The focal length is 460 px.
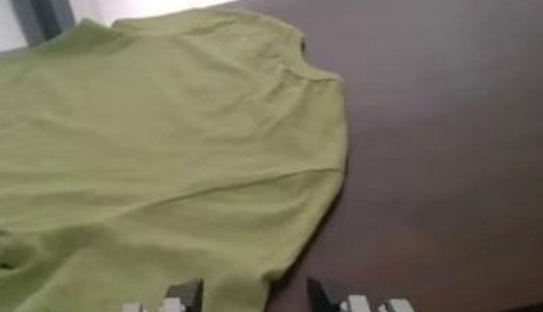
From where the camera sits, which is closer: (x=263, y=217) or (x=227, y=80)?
(x=263, y=217)

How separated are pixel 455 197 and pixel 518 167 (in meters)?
0.051

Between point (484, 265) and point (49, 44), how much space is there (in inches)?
22.60

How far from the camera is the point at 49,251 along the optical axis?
0.861ft

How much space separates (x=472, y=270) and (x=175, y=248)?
15.8 centimetres

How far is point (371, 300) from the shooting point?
0.227m

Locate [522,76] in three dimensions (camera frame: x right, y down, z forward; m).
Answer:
(0.203, -0.064, 0.394)

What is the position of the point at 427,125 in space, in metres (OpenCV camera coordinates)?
(0.114, -0.022, 0.351)

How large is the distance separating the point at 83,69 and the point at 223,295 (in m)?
0.403

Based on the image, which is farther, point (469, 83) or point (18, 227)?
point (469, 83)

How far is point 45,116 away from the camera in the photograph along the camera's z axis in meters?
0.441

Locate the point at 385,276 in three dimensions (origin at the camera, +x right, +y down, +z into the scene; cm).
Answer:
(5.8, 6.2, 23.8)

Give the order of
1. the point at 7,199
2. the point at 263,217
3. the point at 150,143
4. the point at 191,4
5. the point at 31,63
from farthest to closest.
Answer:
the point at 191,4
the point at 31,63
the point at 150,143
the point at 7,199
the point at 263,217

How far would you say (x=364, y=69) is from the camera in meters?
0.444

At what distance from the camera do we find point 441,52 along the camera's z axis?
1.476ft

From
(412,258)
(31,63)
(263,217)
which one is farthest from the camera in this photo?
(31,63)

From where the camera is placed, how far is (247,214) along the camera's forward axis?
0.283 m

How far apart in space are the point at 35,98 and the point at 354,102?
336 mm

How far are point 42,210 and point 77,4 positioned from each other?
0.662m

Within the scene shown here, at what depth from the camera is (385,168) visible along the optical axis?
0.313m

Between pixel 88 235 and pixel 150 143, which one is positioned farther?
pixel 150 143

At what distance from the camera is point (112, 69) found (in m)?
0.520

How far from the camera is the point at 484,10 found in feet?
1.713
